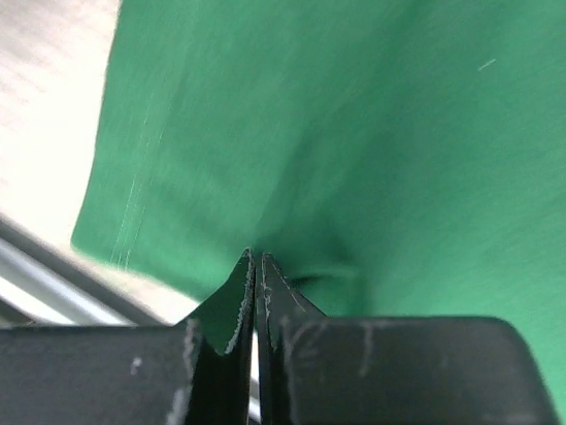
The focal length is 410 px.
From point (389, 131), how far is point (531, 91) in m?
0.039

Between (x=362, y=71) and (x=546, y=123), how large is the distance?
54 mm

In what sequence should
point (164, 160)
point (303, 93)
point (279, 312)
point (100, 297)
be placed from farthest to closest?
point (100, 297) → point (164, 160) → point (303, 93) → point (279, 312)

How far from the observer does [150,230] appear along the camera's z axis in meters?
0.158

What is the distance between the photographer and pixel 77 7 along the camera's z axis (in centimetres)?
12.9

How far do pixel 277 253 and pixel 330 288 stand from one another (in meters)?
0.025

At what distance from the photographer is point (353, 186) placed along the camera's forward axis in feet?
0.432

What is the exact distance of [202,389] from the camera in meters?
0.038

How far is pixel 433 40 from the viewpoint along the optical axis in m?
0.110

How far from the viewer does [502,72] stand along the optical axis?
0.111 m

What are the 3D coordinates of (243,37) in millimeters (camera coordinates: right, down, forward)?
(-12, -52, 119)

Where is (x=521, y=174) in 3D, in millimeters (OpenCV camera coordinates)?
(71, -11, 123)

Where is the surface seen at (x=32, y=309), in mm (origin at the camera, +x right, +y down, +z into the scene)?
(-128, 50, 200)

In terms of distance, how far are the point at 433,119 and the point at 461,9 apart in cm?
2.9

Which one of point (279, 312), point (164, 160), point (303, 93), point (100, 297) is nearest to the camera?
point (279, 312)

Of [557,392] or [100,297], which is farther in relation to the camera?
[100,297]

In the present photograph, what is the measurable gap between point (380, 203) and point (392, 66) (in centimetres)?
4.2

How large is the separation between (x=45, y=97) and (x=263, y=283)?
0.356 ft

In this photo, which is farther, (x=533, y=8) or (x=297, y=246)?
(x=297, y=246)

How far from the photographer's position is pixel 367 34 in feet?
0.368

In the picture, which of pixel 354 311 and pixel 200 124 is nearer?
pixel 200 124

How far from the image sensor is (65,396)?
0.030 metres

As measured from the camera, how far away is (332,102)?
12.2cm
